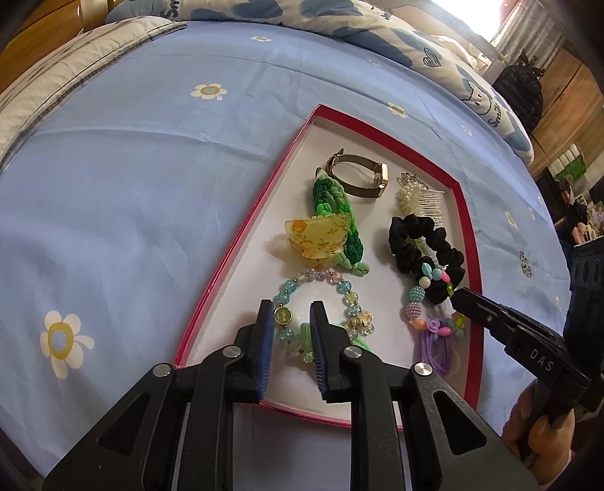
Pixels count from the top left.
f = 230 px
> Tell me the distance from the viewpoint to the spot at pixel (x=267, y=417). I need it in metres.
Approx. 0.107 m
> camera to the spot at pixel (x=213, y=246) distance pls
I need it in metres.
Approx. 0.151 m
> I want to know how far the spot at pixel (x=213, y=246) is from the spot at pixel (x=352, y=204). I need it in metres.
Approx. 0.124 m
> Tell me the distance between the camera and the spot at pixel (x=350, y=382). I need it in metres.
Approx. 0.067 m
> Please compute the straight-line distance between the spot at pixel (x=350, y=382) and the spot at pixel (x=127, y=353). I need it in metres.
Approx. 0.121 m
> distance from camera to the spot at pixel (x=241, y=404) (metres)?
Approx. 0.107 m
